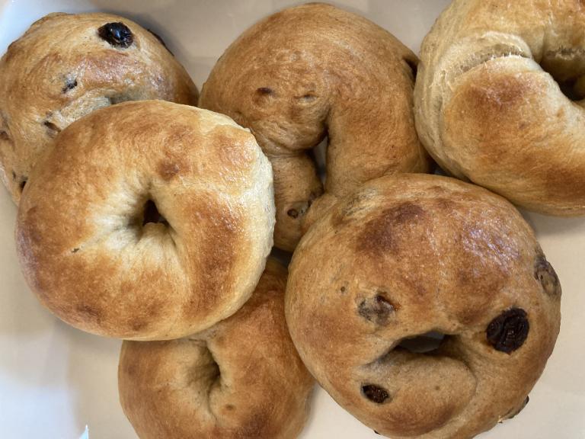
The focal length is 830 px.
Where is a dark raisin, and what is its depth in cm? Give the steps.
Pixel: (509, 330)
Edges: (493, 347), (525, 311)
Apparent size = sqrt((525 - 493)^2 + (347 - 311)^2) = 48 px
Real size ≈ 1.7 cm
Distance from the camera = focal length * real size / apparent size = 830 * 1.7 / 48 = 29.4 cm
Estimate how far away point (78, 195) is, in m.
0.300
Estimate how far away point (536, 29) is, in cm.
29.3
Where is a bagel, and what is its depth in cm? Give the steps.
Pixel: (416, 296)
Edges: (304, 236), (539, 373)
Apparent size = sqrt((539 - 304)^2 + (373 - 236)^2) = 272 px
Real size ≈ 9.8 cm
Distance from the camera = focal length * real size / apparent size = 830 * 9.8 / 272 = 29.9 cm
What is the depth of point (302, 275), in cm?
30.8
